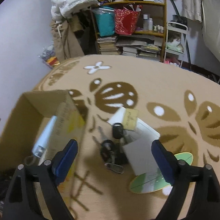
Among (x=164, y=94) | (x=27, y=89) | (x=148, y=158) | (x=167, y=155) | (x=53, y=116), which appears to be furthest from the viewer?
(x=27, y=89)

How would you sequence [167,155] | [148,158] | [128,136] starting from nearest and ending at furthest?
[167,155] < [148,158] < [128,136]

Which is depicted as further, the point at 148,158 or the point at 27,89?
the point at 27,89

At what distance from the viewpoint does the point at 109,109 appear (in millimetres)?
256

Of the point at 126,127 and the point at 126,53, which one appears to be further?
the point at 126,53

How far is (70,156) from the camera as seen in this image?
3.38 inches

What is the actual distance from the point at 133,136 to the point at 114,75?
211mm

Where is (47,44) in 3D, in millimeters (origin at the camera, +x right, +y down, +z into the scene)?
(-753, -781, 906)

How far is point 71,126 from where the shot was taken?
0.173 m

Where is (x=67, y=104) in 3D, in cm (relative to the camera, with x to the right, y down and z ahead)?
(-6.7, -0.9, 15.9)

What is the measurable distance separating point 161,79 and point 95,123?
0.783 feet

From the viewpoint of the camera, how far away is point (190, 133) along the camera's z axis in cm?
18.6

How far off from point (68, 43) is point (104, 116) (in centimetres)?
105.0

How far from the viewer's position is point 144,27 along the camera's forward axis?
738 mm

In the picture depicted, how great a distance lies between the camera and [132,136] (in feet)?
0.646

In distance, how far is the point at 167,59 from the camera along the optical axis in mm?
894

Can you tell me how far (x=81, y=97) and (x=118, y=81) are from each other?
0.391 feet

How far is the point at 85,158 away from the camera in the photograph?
7.79 inches

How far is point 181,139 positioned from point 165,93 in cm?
13.5

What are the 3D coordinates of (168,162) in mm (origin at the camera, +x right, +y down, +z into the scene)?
(45, 41, 66)

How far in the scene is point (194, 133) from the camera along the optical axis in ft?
0.604

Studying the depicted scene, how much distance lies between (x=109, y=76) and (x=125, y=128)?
0.196 metres

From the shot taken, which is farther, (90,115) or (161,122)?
(90,115)
